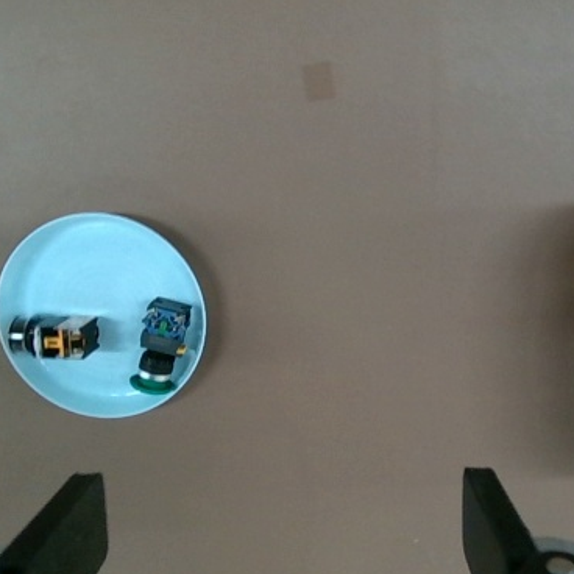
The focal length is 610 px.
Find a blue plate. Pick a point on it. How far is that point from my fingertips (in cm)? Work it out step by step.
Where the fingertips would meet: at (288, 481), depth ≈ 16.4 cm
Blue plate: at (100, 265), depth ≈ 53.3 cm
Forward = object depth − fingertip depth = 53.3 − 16.4 = 36.9 cm
Right of the fingertips ≈ -18.9 cm
Down from the fingertips ≈ -5.1 cm
Total distance = √(forward² + right² + down²) = √(36.9² + (-18.9)² + (-5.1)²) = 41.8 cm
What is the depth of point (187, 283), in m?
0.53
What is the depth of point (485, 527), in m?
0.12
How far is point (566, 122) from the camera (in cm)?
50.2
